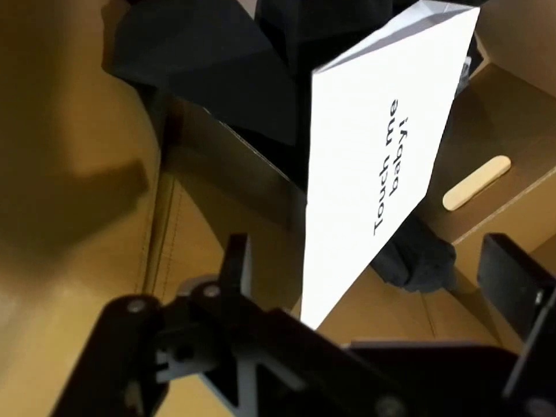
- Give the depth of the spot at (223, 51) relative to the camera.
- 12.9 inches
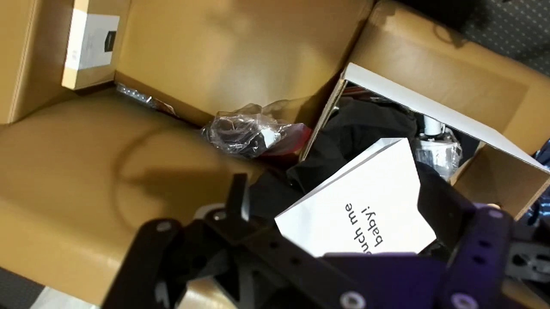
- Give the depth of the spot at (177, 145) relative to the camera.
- 30.4 inches
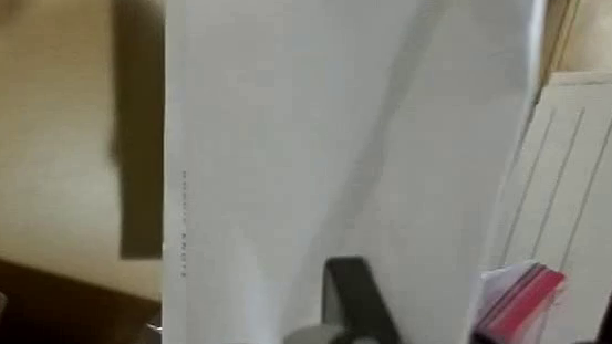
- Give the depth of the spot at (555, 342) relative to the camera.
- 22.6 inches
